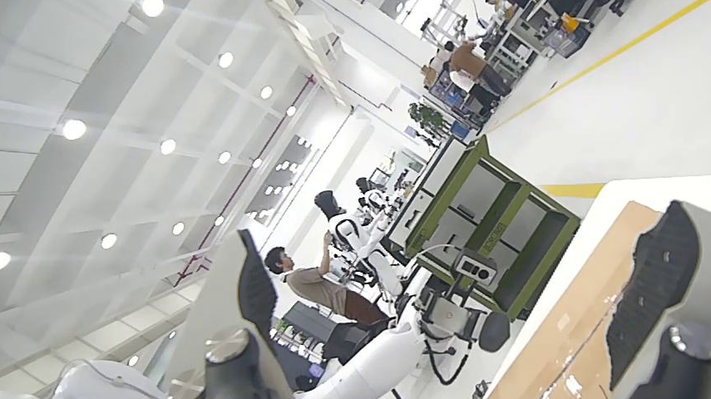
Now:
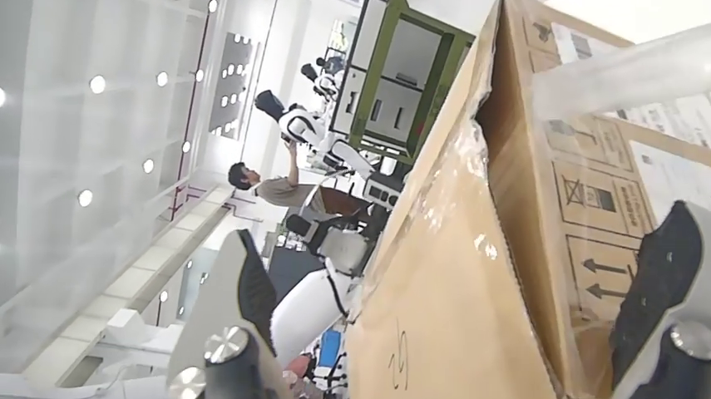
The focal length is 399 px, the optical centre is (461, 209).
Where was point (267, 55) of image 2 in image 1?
[322, 161]
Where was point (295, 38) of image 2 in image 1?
[351, 154]
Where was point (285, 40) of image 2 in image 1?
[342, 153]
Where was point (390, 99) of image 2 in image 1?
[446, 225]
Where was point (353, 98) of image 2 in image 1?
[415, 216]
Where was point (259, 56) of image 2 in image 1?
[314, 160]
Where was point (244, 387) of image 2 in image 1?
on the gripper
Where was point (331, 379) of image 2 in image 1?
out of view
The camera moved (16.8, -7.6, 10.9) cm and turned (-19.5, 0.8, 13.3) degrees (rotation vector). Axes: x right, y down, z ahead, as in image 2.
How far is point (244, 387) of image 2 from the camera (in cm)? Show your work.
Match in image 1: it moves with the camera, so can't triangulate
Depth by eye ≈ 7.1 cm
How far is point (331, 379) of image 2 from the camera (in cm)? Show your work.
Match in image 1: out of view, so can't triangulate
Depth by eye ≈ 395.3 cm
